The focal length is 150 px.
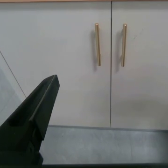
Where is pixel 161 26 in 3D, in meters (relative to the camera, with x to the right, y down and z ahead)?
(0.214, -0.160, 0.403)

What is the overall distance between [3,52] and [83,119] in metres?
0.458

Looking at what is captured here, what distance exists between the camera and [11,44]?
54.2 cm

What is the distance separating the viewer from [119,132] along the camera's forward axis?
888 mm

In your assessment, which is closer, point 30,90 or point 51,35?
point 51,35

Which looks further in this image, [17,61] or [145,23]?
[17,61]

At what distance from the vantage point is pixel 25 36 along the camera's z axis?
0.509 metres

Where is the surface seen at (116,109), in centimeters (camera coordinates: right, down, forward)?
(15.3, 11.8, 69.8)

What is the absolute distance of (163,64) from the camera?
0.487m

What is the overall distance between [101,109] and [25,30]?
441 millimetres

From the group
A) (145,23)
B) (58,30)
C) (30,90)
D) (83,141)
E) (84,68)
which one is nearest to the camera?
(145,23)

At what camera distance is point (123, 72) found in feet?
1.772

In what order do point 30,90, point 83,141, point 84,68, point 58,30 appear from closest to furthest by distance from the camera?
point 58,30 < point 84,68 < point 30,90 < point 83,141

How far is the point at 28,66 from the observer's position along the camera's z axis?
1.957 ft

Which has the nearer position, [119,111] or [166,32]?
[166,32]

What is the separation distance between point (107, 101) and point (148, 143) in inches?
15.71

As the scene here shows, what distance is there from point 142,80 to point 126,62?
10.7cm

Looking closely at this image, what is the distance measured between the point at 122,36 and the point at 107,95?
27.0 centimetres

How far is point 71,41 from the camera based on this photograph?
48.8cm

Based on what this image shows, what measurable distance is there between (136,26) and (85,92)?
13.02 inches

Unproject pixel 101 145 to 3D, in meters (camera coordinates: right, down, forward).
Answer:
(0.096, 0.346, 0.853)

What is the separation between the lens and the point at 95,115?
753 mm

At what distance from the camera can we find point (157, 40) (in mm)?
433
